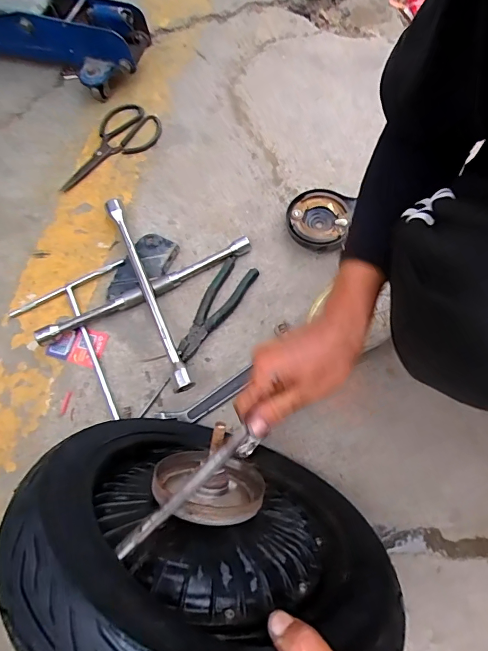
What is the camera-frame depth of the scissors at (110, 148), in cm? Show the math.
Edges: (60, 188), (160, 136)
Physical size parallel to the image plane: about 21.0 cm
Apparent size = sqrt((160 - 60)^2 + (188 - 136)^2) = 113 px
Focal length: about 410 px
Distance from the camera = focal length * physical size / apparent size = 410 * 21.0 / 113 = 76.2 cm
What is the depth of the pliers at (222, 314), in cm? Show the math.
Edges: (251, 268), (184, 363)
Physical size parallel to the image plane: about 18.0 cm
Apparent size = sqrt((251 - 184)^2 + (363 - 268)^2) = 116 px
Distance from the camera = focal length * physical size / apparent size = 410 * 18.0 / 116 = 63.6 cm
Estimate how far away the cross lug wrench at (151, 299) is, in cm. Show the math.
Edges: (246, 237), (178, 391)
Physical size parallel to the image plane: about 26.4 cm
Apparent size = sqrt((246 - 178)^2 + (391 - 237)^2) = 168 px
Distance from the camera = focal length * physical size / apparent size = 410 * 26.4 / 168 = 64.4 cm
